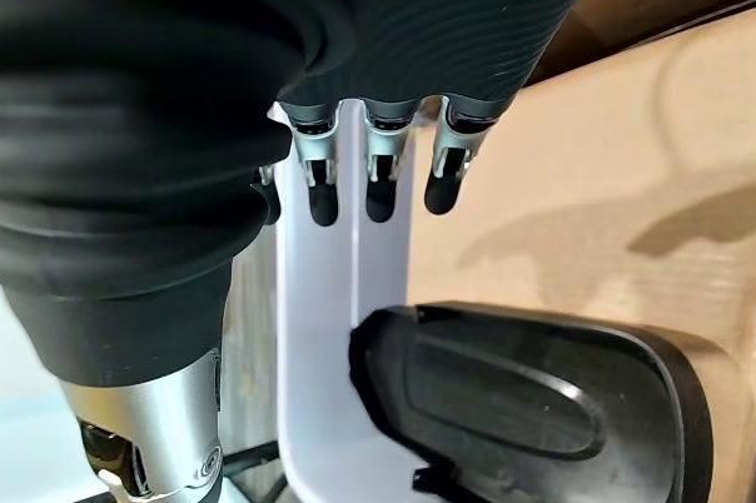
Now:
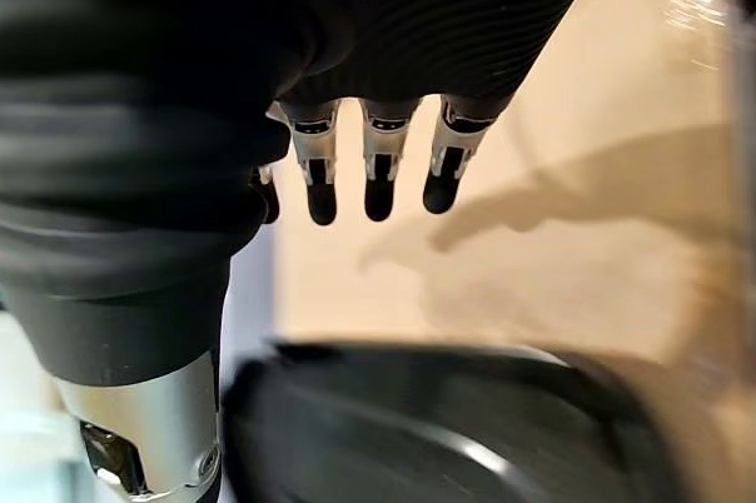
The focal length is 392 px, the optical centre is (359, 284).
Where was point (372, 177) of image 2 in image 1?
on the gripper
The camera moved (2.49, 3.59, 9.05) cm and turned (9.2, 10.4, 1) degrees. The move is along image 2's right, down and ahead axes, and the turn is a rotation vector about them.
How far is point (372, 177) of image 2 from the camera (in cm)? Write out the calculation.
In image 1: it moves with the camera, so can't triangulate
Estimated depth ≈ 15.6 cm
